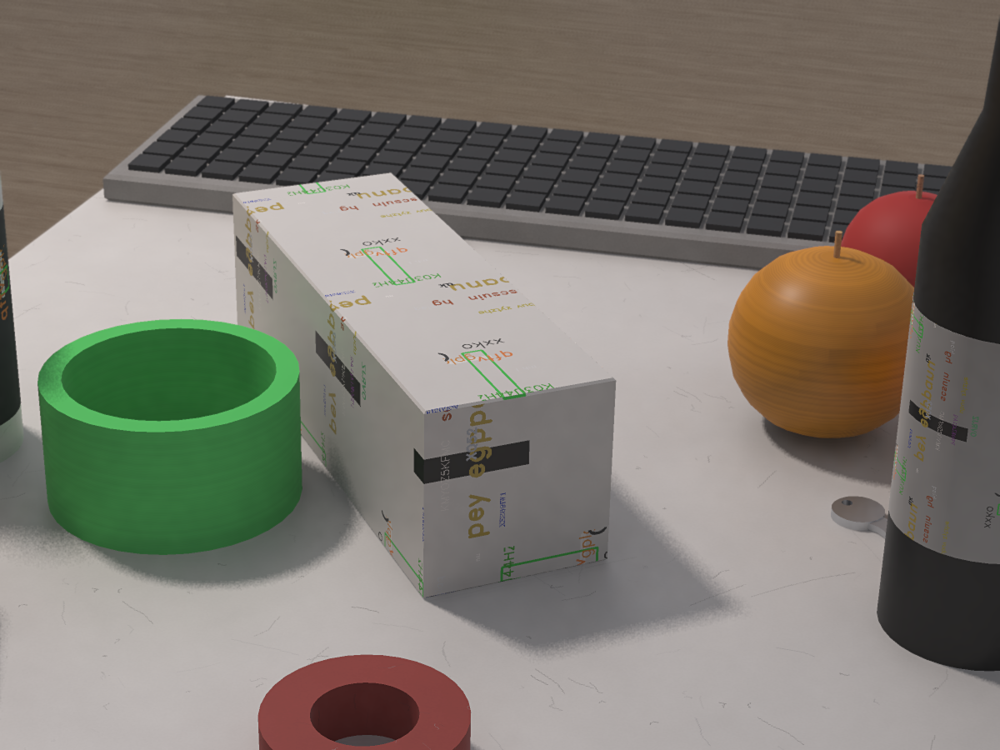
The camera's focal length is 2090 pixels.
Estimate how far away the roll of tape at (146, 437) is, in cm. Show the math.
Actual span ≈ 9.0 cm
Opposite edges: (42, 440), (300, 433)
Span in pixels = √((300 - 42)² + (440 - 433)²) = 258 px
Depth = focal length × actual span / span in pixels = 2090 × 9.0 / 258 = 72.9 cm
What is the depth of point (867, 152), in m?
2.95
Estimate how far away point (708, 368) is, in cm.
87.0
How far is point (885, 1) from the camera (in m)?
3.66
